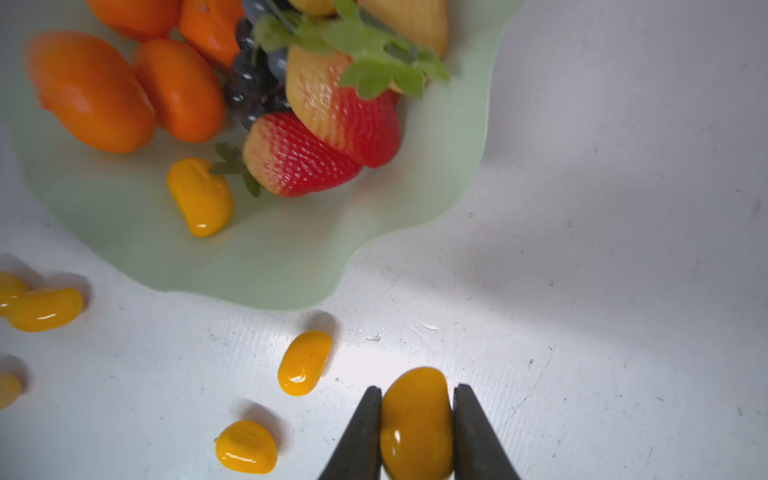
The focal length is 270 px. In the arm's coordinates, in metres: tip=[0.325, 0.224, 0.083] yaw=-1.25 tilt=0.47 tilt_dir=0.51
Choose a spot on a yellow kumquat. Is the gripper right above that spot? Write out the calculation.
Yellow kumquat: at (415, 429)
Where the gripper would land: (405, 399)
Offset right in the picture ≈ 0.004 m
Offset up in the picture ≈ 0.001 m
Picture right, in the arm's axes = (cos(yaw), sin(yaw)) = (cos(-1.25), sin(-1.25)) = (0.315, -0.949)
Picture up, in the arm's axes = (-sin(yaw), cos(yaw)) = (0.949, 0.315)
Move = offset right * picture right + offset up * picture up = 0.004 * (0.315, -0.949) + 0.001 * (0.949, 0.315) = (0.002, -0.003) m
Goal = tip + move = (0.325, 0.224) + (0.002, -0.003) = (0.327, 0.221) m
Distance to move = sqrt(0.002^2 + (-0.003)^2) = 0.004 m
Lined up (within 0.02 m)? 0.004 < 0.02, so yes
